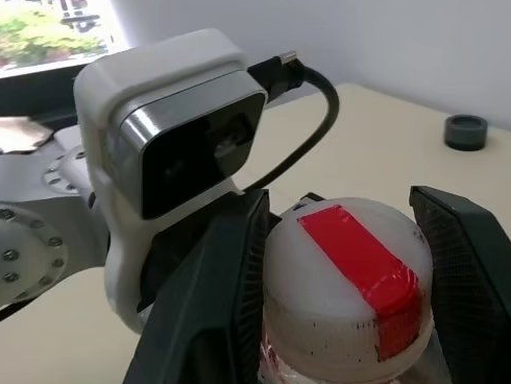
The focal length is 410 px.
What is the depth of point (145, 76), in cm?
10.8
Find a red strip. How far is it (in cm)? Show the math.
Position in the image: (386, 283)
Endpoints: (332, 207), (412, 342)
Apparent size = √((412 − 332)² + (342 − 207)²) = 157 px
True size ≈ 3.3 cm
Depth = focal length × true size ÷ apparent size = 410 × 3.3 ÷ 157 = 8.6 cm
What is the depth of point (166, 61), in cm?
11.3
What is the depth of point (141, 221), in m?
0.132
